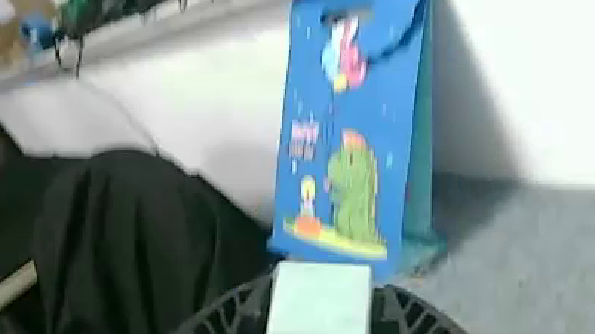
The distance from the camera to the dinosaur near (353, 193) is 622 mm.
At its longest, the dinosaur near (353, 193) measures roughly 102 mm.
